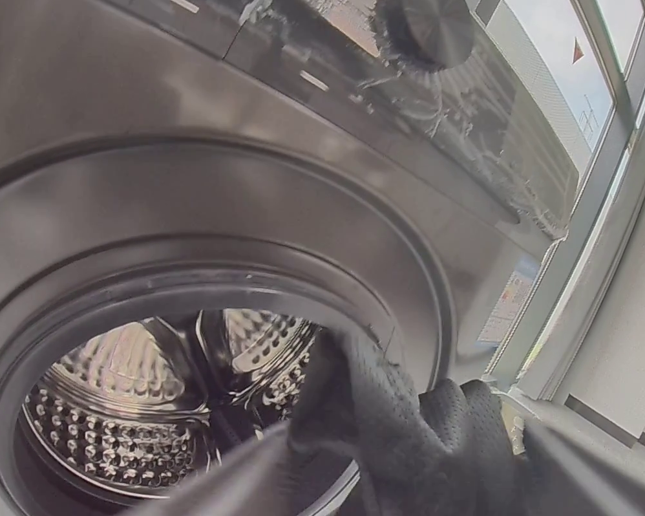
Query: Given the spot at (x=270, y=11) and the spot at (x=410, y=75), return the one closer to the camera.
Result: The spot at (x=270, y=11)
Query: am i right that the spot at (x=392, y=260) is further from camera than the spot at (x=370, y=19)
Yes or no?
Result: Yes
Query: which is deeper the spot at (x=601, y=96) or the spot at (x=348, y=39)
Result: The spot at (x=601, y=96)
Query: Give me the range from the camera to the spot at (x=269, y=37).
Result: About 13.3 centimeters
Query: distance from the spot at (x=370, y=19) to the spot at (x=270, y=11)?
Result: About 5.0 centimeters
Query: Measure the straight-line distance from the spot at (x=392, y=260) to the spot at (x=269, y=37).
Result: About 15.8 centimeters
